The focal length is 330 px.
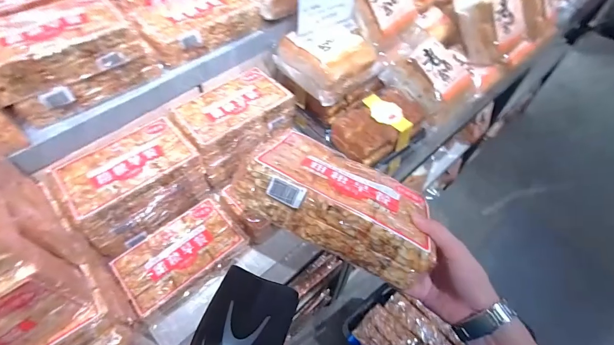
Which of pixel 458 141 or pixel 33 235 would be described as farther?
pixel 458 141

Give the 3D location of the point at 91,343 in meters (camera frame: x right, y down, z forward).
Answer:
(-0.309, 0.246, 0.471)

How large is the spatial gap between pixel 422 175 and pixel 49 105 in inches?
37.36

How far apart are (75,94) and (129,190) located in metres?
0.187

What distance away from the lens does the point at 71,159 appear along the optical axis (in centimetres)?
60.2

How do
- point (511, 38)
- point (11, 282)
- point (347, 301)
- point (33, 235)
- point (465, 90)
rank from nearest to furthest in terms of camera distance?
point (11, 282)
point (33, 235)
point (465, 90)
point (511, 38)
point (347, 301)

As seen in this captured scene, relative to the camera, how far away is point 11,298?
355 millimetres

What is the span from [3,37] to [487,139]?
177.7 cm

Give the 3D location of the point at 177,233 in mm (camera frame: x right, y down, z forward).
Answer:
(-258, 122, 654)

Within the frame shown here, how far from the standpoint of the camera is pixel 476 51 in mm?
888

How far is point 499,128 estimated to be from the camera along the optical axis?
1594 mm

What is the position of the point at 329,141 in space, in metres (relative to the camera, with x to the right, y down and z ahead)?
(0.052, -0.073, 0.772)

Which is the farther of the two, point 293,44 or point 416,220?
point 293,44

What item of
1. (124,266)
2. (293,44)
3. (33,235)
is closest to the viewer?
(33,235)

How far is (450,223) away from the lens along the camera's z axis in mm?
1707

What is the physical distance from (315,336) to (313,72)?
109.8 centimetres

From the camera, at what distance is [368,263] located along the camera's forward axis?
0.370 m

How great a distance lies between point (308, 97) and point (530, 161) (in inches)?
54.04

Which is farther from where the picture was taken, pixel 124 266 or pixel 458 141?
pixel 458 141

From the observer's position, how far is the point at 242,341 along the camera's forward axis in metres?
0.256

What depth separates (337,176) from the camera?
1.339ft

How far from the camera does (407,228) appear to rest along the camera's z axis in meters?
0.371

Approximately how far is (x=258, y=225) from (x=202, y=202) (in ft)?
0.440
